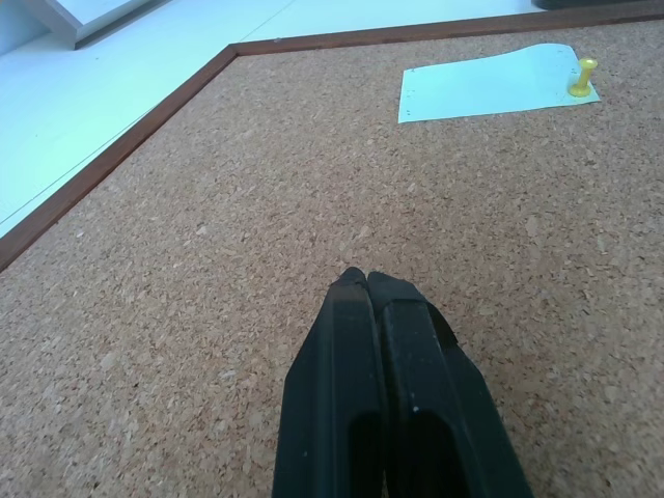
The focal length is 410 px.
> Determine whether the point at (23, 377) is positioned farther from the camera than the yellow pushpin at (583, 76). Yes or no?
No.
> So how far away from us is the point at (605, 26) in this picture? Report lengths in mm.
194
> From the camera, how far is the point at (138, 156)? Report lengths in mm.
210
